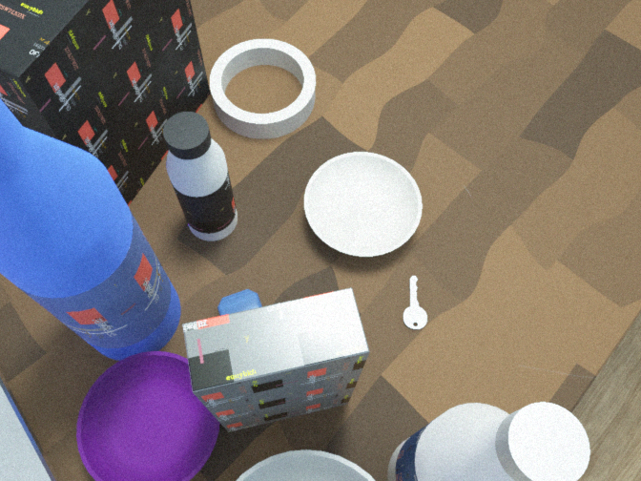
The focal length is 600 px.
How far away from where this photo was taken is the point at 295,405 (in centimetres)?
40.1

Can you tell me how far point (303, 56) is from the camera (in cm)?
56.0

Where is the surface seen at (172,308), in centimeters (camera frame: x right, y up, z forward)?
(-11.2, -5.1, 45.0)

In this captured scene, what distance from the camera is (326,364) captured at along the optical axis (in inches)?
12.14

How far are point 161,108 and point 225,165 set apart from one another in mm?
104

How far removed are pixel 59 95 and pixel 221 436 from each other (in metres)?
0.26

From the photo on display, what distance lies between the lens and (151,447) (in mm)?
433

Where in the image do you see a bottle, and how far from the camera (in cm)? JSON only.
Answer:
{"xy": [34, 199], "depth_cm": 26.9}

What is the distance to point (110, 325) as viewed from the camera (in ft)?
1.25

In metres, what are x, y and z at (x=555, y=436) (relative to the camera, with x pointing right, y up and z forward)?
(0.088, -0.073, 0.225)

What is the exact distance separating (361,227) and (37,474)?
0.30m

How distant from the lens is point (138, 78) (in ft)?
1.46

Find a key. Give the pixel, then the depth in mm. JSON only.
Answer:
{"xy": [414, 310], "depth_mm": 482}

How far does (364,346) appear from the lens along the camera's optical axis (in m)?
0.31

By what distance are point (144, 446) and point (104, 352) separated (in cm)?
7.4

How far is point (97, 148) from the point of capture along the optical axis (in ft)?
1.43

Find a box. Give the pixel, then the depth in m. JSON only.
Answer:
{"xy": [92, 73], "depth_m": 0.393}
